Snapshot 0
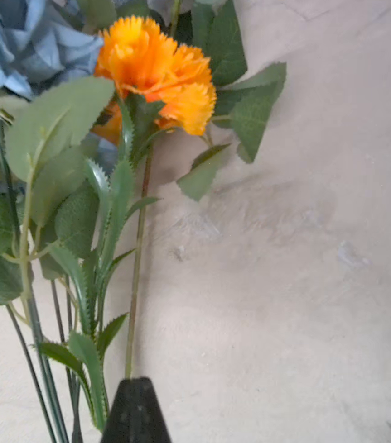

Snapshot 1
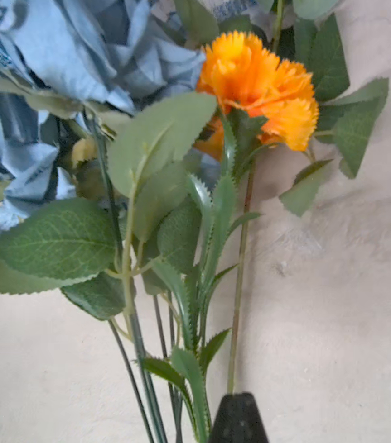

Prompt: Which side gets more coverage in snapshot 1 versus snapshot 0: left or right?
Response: left

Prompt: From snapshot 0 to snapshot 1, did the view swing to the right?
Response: no

